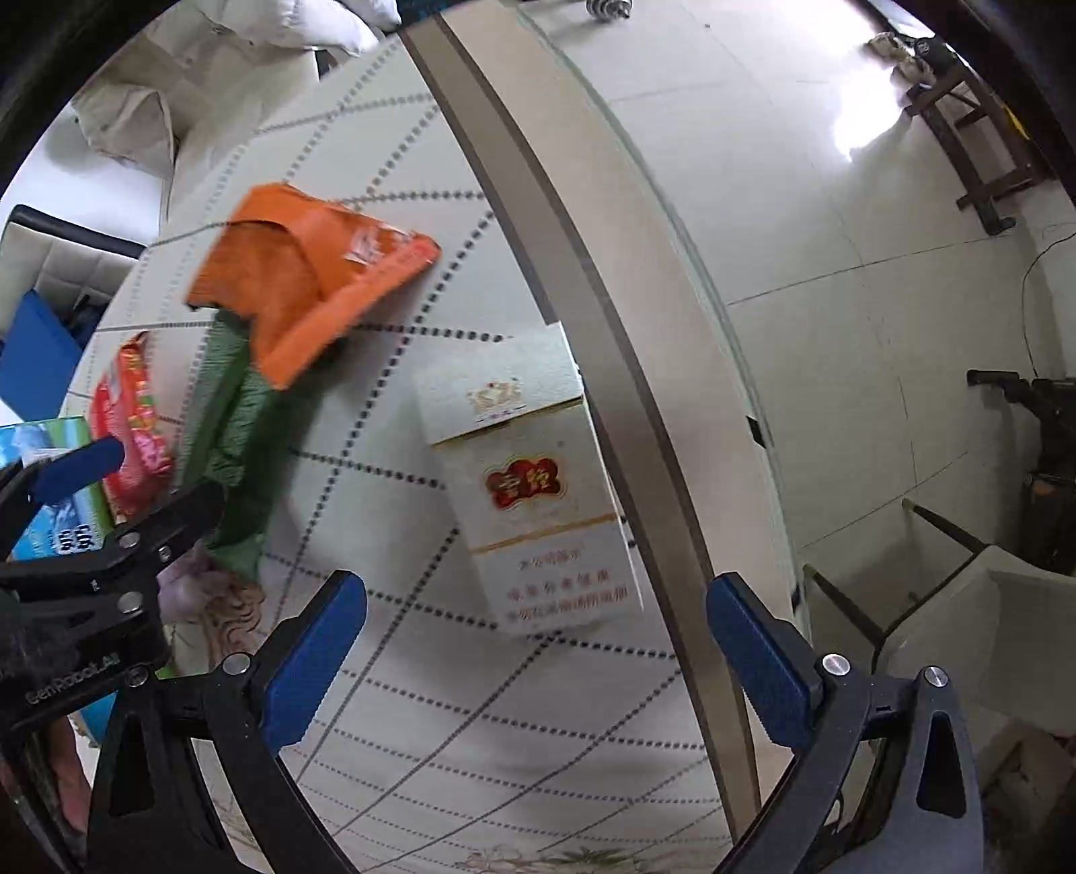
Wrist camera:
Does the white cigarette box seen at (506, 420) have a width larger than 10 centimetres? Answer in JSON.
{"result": false}
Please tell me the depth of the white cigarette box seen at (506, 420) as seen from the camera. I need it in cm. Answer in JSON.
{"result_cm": 14.3}
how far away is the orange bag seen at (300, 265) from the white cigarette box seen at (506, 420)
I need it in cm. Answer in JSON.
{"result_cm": 8.8}
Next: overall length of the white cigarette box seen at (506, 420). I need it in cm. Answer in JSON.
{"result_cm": 11.2}
